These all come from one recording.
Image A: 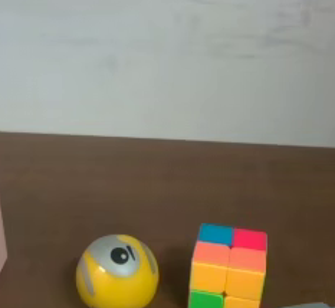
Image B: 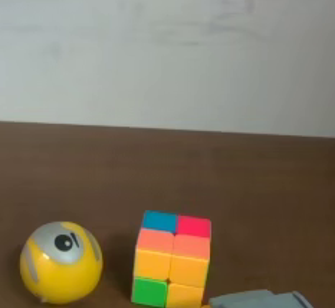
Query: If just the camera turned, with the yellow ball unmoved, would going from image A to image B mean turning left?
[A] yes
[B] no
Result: [B]
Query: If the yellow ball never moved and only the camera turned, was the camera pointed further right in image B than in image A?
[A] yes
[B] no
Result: [A]
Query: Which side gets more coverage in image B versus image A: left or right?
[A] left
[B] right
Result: [B]
